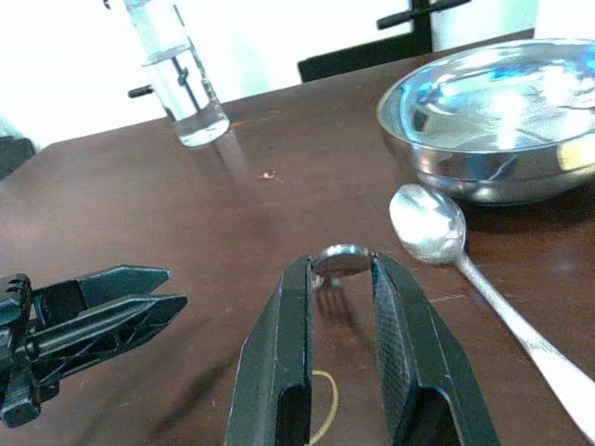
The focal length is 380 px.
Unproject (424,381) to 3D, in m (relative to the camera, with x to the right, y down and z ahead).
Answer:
(0.022, 0.028, 0.066)

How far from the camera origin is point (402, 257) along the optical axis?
238 mm

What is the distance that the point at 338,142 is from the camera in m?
0.388

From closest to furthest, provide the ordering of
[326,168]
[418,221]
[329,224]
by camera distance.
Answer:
[418,221], [329,224], [326,168]

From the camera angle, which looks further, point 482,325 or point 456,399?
point 482,325

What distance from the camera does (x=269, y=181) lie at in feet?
1.218

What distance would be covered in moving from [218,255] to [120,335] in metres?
0.121

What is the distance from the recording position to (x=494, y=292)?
197 mm

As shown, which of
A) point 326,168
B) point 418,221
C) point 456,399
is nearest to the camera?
point 456,399

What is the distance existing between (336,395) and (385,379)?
11.8 cm

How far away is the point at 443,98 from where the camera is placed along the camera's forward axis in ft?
0.927

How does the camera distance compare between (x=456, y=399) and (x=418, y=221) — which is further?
(x=418, y=221)

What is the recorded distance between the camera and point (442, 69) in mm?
286

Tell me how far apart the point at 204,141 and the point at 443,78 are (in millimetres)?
310

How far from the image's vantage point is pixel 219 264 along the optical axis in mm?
292

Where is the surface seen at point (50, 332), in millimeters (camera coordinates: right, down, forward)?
(-110, 51, 168)

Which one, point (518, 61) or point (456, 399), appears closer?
point (456, 399)

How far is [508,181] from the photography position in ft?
0.647

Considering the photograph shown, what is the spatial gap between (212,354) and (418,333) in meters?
0.179

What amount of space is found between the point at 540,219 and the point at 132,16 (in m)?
0.422

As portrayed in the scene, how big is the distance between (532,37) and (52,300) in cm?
52.3

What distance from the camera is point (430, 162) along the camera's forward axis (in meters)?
0.213

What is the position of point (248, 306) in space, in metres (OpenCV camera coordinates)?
(-0.032, 0.057, 0.247)
